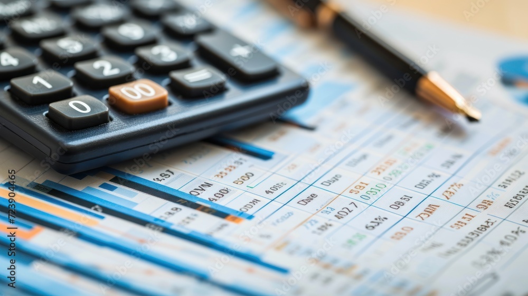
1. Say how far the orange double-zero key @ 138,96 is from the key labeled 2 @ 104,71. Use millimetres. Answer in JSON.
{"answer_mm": 15}
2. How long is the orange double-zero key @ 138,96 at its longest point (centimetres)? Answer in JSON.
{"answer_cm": 1.4}
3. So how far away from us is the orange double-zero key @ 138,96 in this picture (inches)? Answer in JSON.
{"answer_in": 8.8}
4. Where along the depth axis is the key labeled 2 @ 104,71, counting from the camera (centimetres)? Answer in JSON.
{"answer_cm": 23.2}
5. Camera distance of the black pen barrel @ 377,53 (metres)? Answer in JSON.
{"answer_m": 0.270}
